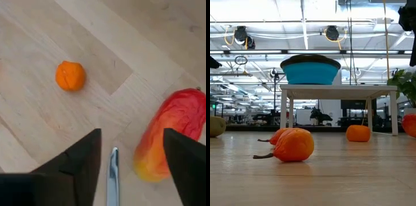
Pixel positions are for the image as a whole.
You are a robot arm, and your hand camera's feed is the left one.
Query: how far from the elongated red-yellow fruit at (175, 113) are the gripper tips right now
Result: 0.097 m.
